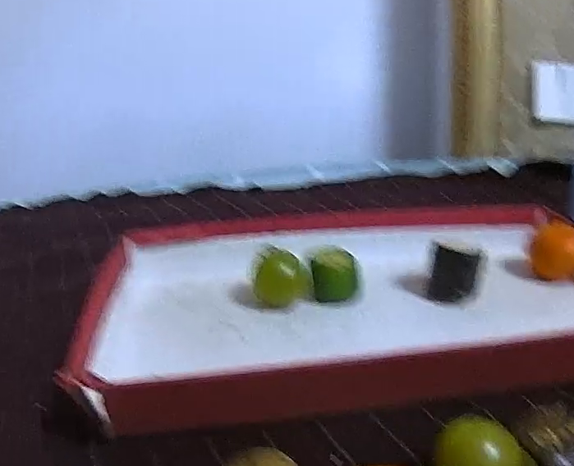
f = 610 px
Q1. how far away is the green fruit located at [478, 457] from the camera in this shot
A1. About 7.7 in

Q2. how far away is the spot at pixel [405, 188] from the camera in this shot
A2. About 24.9 in

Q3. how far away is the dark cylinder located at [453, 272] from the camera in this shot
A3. About 14.1 in

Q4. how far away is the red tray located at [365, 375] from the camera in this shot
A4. About 9.9 in

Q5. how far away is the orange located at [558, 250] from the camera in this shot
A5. About 15.1 in

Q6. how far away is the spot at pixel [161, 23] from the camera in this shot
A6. About 36.1 in

